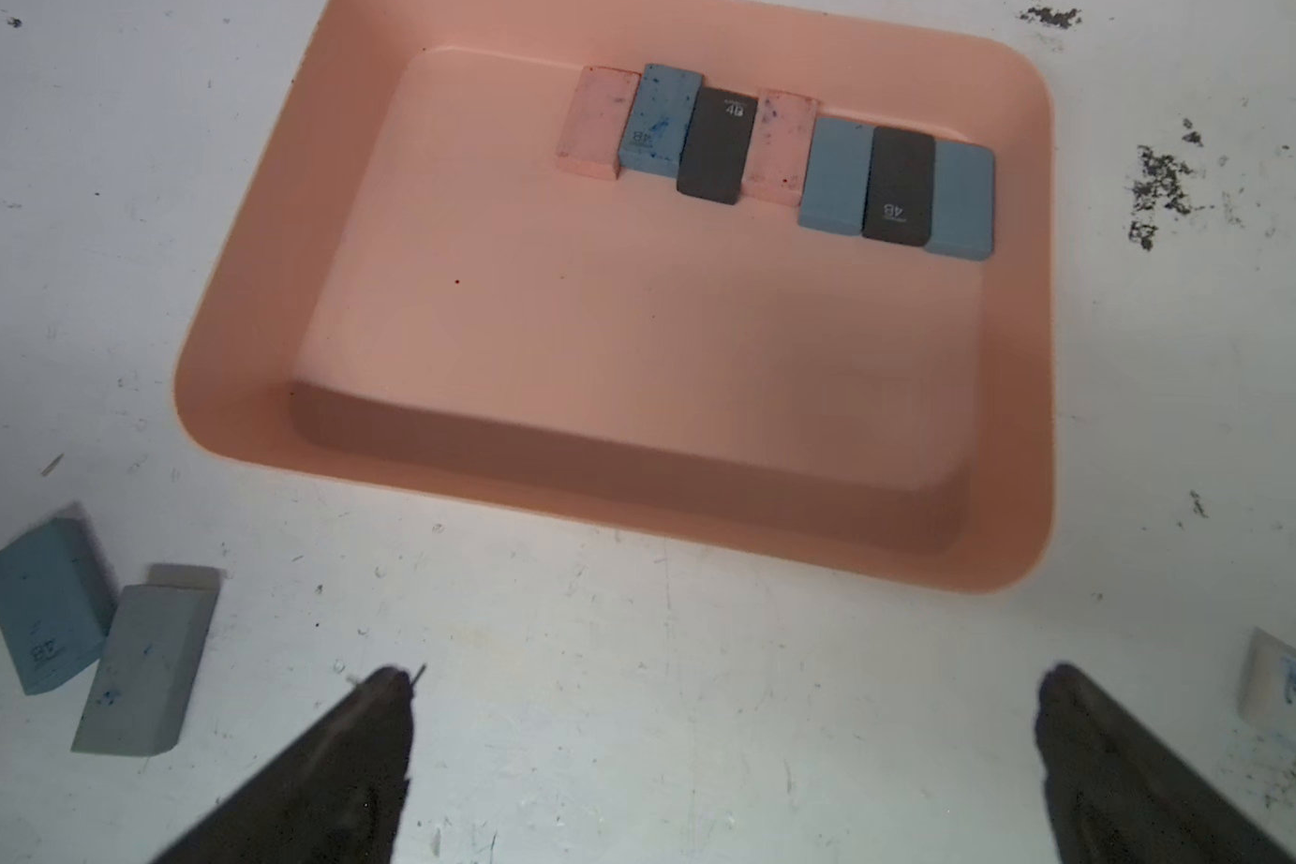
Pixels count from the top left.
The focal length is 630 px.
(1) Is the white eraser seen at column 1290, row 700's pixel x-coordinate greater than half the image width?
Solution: Yes.
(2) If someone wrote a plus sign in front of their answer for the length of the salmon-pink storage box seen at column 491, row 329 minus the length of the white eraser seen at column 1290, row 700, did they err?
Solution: No.
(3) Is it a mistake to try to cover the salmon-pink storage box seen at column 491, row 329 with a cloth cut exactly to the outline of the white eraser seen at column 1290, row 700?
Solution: Yes.
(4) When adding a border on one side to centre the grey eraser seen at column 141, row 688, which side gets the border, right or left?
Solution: Left.
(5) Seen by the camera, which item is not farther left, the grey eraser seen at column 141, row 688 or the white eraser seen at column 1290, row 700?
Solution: The white eraser.
